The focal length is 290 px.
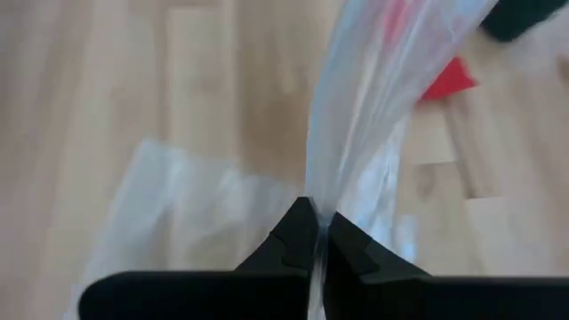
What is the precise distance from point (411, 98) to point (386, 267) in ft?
0.669

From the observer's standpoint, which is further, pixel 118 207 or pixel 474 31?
pixel 474 31

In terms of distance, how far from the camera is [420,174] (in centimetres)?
21.7

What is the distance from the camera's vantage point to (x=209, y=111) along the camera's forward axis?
0.701ft

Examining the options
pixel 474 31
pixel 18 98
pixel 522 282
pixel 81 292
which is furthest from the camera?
pixel 474 31

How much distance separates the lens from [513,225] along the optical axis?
0.214 m

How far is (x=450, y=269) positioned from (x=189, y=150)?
7.85 inches

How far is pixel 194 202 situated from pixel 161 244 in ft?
0.102

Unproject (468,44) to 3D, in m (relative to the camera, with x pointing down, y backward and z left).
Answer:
(-0.108, -0.261, -0.166)

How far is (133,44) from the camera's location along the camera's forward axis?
0.723ft

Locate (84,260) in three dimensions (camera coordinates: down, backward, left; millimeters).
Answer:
(57, -165, 117)

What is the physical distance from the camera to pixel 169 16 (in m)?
0.230

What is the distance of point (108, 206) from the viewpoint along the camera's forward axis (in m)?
0.177

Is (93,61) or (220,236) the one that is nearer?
(220,236)

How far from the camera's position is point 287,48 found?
23.6 cm

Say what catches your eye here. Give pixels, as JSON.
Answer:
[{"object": "clear plastic bag", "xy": [373, 98]}]

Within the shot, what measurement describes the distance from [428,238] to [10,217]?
269mm

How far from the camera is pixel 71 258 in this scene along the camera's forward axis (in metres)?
0.165
